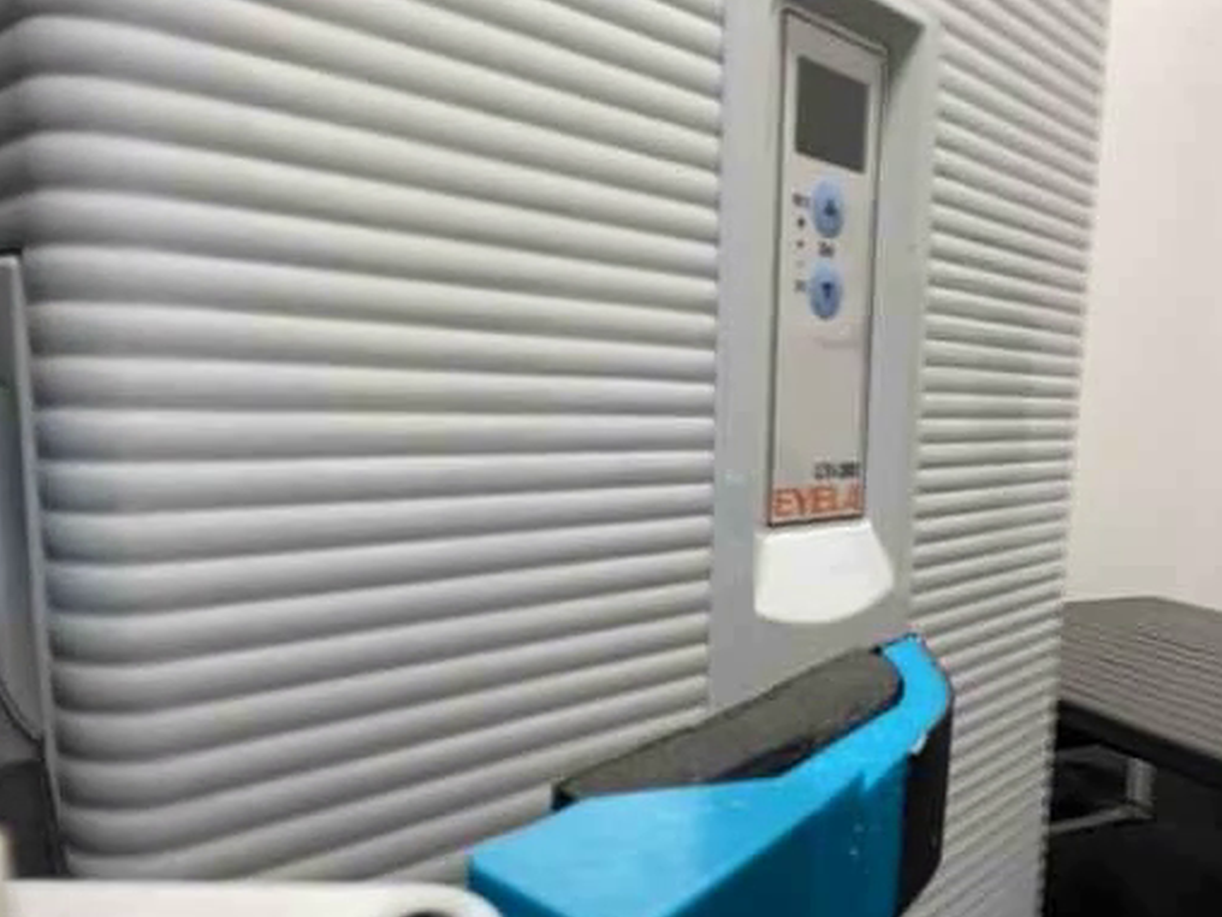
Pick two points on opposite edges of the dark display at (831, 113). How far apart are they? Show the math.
Real size ≈ 2.1 cm
Edges: (830, 161), (833, 70)
Size in pixels = √((833 − 830)² + (161 − 70)²) = 91 px
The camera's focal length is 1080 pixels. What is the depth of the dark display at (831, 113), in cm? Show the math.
Distance = focal length × real size ÷ size in pixels = 1080 × 2.1 ÷ 91 = 24.9 cm
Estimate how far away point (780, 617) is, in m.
0.259
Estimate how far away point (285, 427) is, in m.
0.168
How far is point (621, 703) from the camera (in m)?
0.225
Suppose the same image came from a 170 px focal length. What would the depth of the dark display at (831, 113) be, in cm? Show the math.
Distance = focal length × real size ÷ size in pixels = 170 × 2.1 ÷ 91 = 3.9 cm
